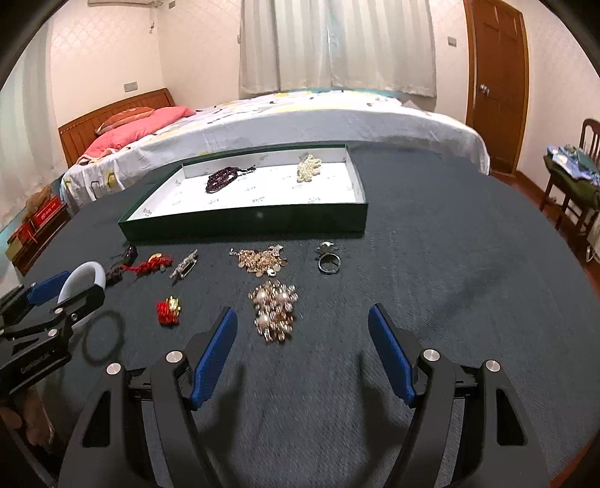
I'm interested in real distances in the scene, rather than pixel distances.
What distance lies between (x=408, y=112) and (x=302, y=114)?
296 mm

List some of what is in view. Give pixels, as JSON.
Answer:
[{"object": "bangle", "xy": [84, 272]}]

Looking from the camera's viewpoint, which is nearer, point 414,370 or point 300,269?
point 414,370

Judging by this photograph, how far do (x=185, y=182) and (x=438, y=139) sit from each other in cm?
63.0

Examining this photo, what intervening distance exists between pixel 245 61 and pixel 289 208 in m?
2.059

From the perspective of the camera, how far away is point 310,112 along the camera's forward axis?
1.728ft

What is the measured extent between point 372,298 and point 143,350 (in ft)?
0.644

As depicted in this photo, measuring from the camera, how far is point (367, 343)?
14.5cm

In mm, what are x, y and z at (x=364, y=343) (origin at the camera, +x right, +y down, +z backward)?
(42, 63, -145)

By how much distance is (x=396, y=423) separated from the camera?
0.328 feet

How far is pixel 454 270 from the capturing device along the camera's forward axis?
0.183m

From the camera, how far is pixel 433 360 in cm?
6.7

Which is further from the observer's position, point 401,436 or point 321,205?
point 321,205

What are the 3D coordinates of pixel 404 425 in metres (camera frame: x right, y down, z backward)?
(0.060, 0.103, -0.098)

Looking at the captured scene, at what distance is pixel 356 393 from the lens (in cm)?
11.9

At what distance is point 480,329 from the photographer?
0.440ft

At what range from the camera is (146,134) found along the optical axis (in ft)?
3.411

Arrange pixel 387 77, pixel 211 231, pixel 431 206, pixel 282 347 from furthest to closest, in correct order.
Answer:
pixel 387 77 > pixel 431 206 > pixel 211 231 > pixel 282 347
